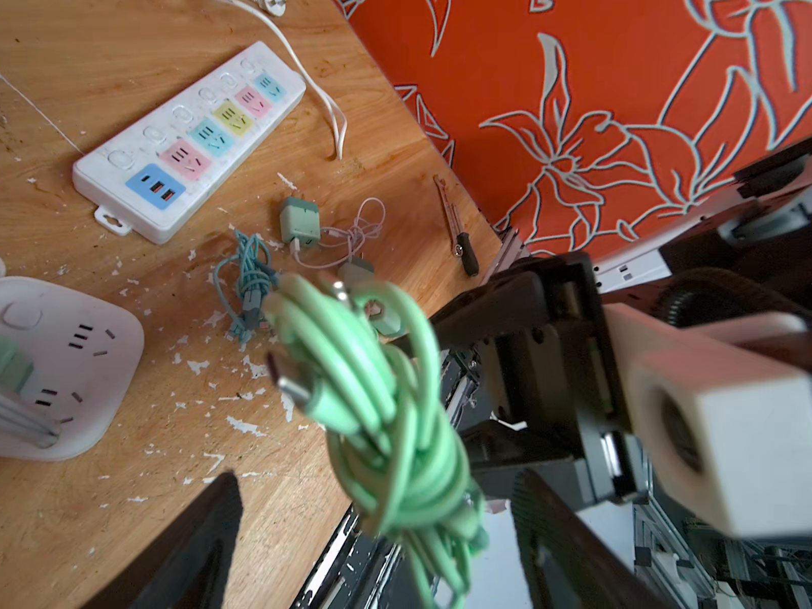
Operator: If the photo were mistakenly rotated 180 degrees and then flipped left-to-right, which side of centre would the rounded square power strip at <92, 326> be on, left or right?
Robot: Left
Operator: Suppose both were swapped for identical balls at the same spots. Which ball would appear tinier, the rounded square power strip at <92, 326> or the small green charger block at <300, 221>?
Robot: The small green charger block
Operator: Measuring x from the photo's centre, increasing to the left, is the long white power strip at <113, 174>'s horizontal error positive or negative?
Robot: Positive
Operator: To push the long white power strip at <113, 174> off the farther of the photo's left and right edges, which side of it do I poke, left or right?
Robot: Left
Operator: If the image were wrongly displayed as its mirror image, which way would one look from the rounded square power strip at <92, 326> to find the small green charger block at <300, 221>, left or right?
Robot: Left
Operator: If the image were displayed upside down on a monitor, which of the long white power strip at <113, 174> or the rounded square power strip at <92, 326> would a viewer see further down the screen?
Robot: The long white power strip
